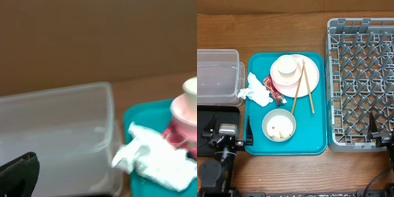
> How far must I translate sideways so my jaws align with the crumpled white tissue at (159,160)?
53 mm right.
> How far does the red wrapper at (196,149) sit to either side of the jaws?
107 mm right.
> Along the gripper's pointing direction, how far is the fingertip plane from the crumpled white tissue at (159,160)?
127 mm.
